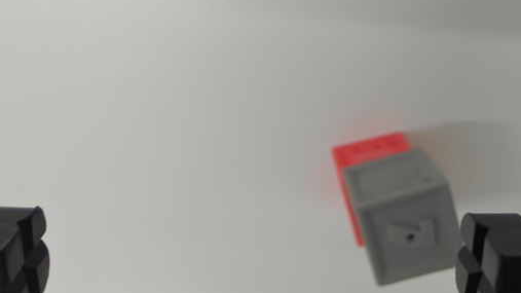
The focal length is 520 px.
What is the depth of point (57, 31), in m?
0.377
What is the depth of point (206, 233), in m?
0.416
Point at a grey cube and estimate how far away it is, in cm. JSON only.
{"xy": [400, 193], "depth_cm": 29.3}
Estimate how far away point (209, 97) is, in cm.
38.7
